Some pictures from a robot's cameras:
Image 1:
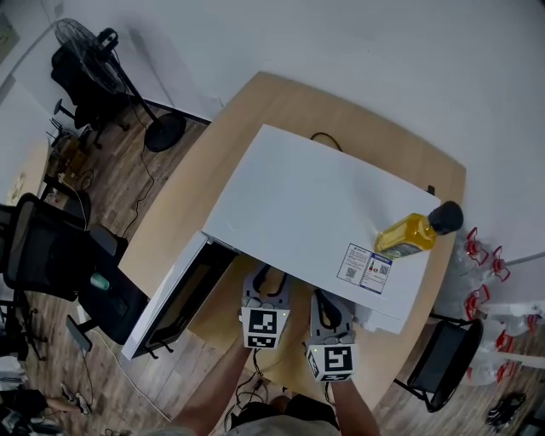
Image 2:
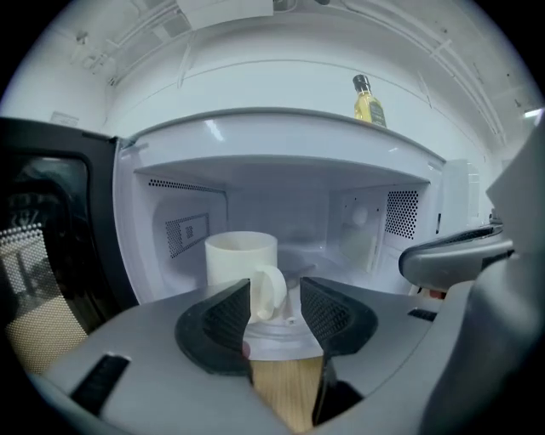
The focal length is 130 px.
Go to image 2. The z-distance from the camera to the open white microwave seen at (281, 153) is 73mm.
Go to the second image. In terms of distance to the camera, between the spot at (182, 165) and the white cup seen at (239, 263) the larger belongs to the white cup seen at (239, 263).
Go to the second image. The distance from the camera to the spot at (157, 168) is 77mm.
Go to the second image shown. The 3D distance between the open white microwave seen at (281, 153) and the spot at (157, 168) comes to 96mm.
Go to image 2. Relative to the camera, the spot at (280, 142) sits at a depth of 72mm.
